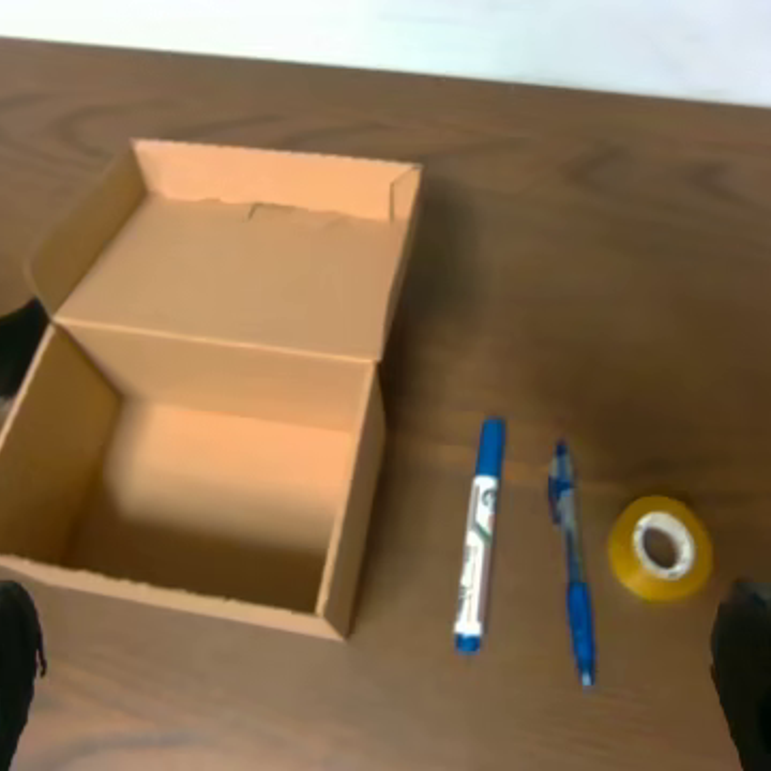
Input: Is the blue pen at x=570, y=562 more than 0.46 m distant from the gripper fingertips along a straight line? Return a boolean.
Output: false
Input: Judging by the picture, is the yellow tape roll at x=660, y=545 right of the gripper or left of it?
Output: right
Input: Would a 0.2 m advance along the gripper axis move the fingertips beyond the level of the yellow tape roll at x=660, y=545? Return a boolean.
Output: false
